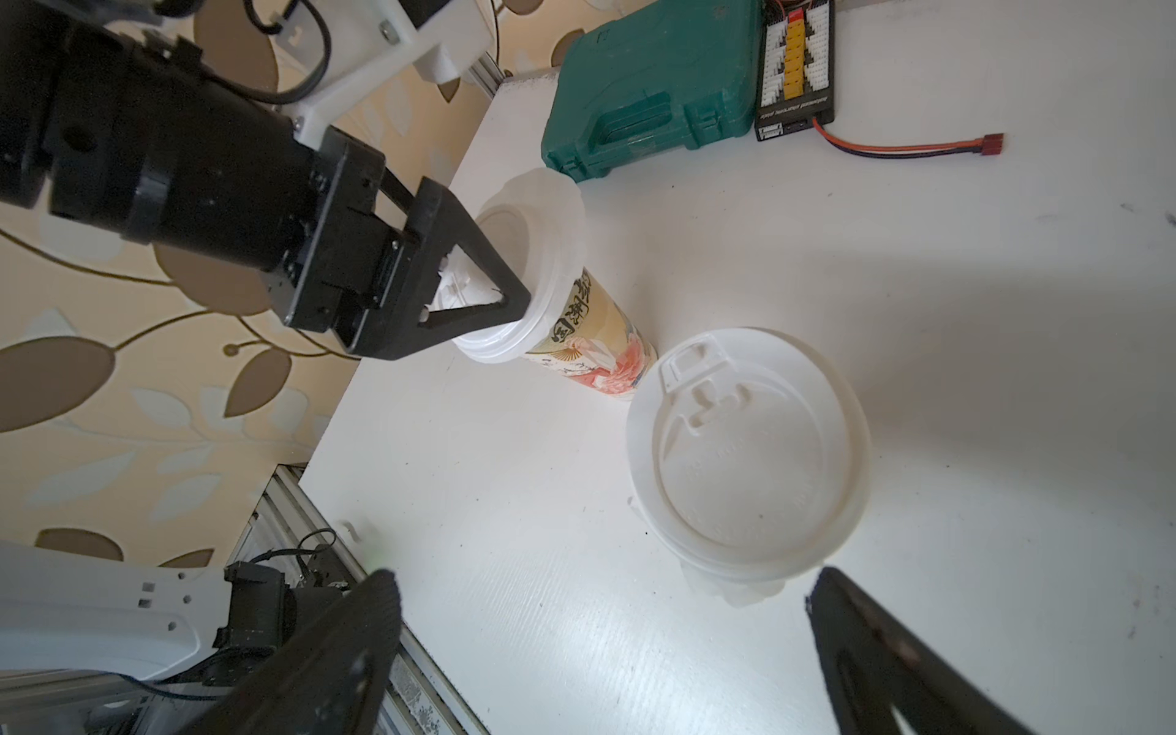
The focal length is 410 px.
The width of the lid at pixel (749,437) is 8 cm.
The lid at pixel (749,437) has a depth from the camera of 15 cm.
